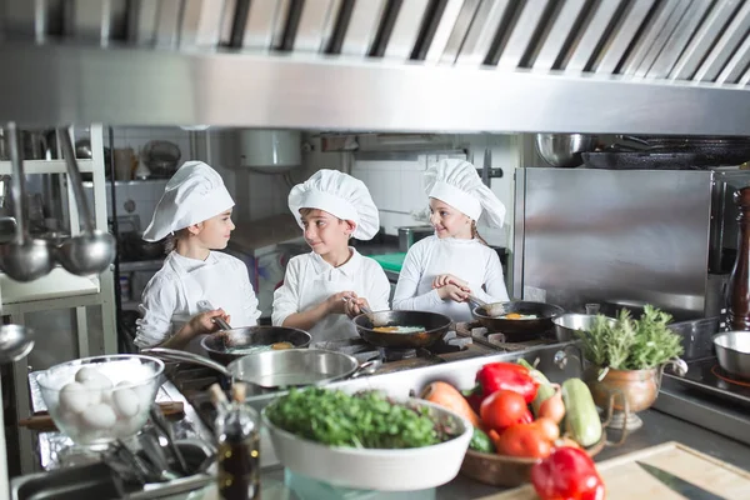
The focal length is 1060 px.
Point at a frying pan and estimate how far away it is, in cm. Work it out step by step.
Location: (279, 365)
Edge pixels: (141, 353), (374, 370)
Apparent span = √((374 - 141)² + (370 - 353)²) = 234 px
Actual span ≈ 45.8 cm
Distance = focal length × actual span / apparent span = 1060 × 45.8 / 234 = 207.5 cm
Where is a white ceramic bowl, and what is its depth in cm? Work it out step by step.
Location: (375, 461)
Edge pixels: (278, 456), (463, 459)
Apparent span = √((463 - 278)² + (459 - 456)²) = 185 px
Actual span ≈ 28.5 cm
Distance = focal length × actual span / apparent span = 1060 × 28.5 / 185 = 163.3 cm
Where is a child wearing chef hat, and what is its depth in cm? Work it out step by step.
Location: (193, 264)
Edge pixels: (188, 346), (200, 161)
Apparent span = √((200 - 188)² + (346 - 161)²) = 185 px
Actual span ≈ 53.3 cm
Distance = focal length × actual span / apparent span = 1060 × 53.3 / 185 = 305.4 cm
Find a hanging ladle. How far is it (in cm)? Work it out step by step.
Location: (91, 239)
Edge pixels: (65, 128), (91, 273)
Apparent span = √((91 - 65)² + (273 - 128)²) = 147 px
Actual span ≈ 21.7 cm
Distance = focal length × actual span / apparent span = 1060 × 21.7 / 147 = 156.5 cm
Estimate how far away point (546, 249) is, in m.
3.072
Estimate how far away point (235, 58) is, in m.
1.451
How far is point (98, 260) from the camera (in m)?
1.567
